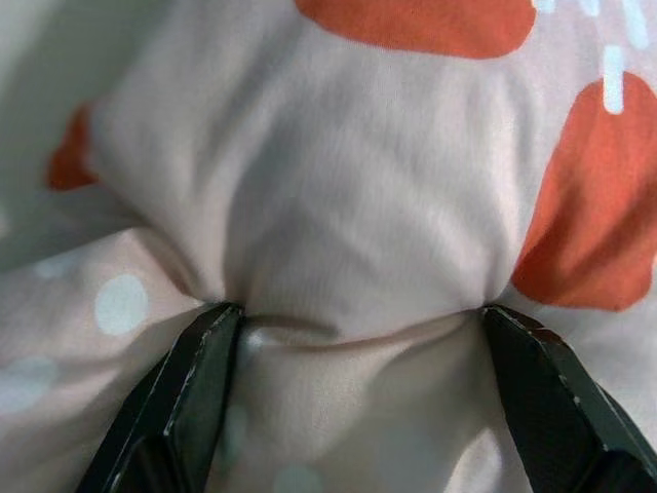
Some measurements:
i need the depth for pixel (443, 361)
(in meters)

0.102 meters.

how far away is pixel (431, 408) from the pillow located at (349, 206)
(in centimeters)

5.2 centimeters.

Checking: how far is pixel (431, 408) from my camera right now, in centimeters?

9.8 centimeters.

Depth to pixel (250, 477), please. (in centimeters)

9.0 centimeters.

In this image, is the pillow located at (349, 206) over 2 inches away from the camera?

Yes.

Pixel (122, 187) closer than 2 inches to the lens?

No.

